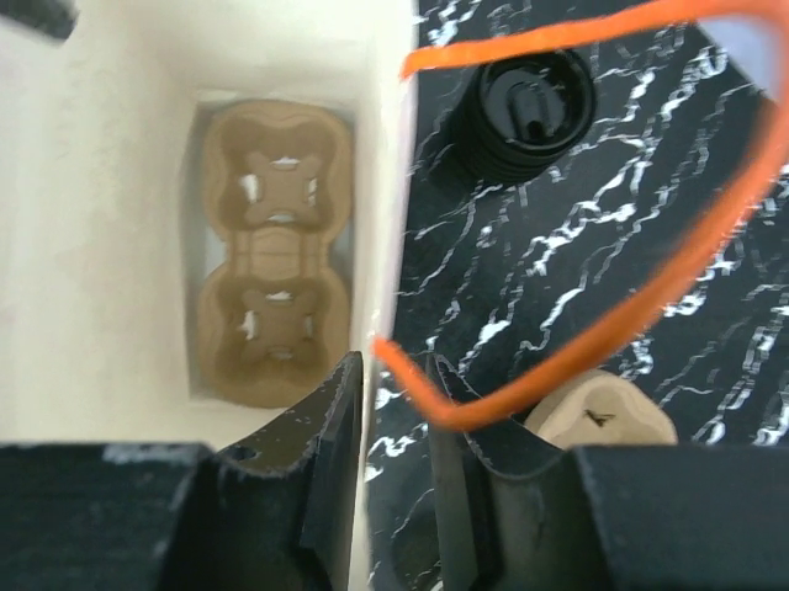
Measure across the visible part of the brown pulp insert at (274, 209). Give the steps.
Actual size ≈ 21.3 cm
Edges: (271, 407), (277, 103)
Apparent size = √((277 - 271)² + (407 - 103)²) = 304 px
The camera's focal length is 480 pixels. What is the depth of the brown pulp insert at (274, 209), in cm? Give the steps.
Depth = focal length · actual size / apparent size = 480 · 21.3 / 304 = 33.6 cm
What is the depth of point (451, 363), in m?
0.406
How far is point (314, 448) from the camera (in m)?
0.078
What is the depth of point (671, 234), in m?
0.440
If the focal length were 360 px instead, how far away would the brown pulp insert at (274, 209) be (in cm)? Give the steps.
Depth = focal length · actual size / apparent size = 360 · 21.3 / 304 = 25.2 cm
